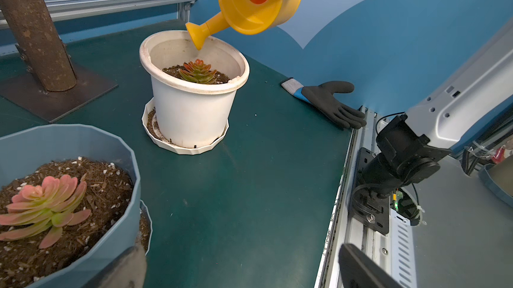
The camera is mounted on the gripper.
Q1. To get my fingers lined up with the green-red succulent at (198, 72), which way and how far do I move sideways?
A1. left: 7.1 cm

Q2. Determine the left-right offset of the pink succulent at (40, 203) from the fingertips.
A2. left: 16.8 cm

Q3. From this vantage point, how far off is the pink succulent at (40, 203)?
A3. 16.6 cm

Q4. Along the approach direction, how far is the blue pot at (84, 150) past the fingertips?
A4. 12.3 cm

Q5. What is the forward (approach-axis) distance from the jaw tips to the white pot at (192, 108)?
A5. 21.4 cm

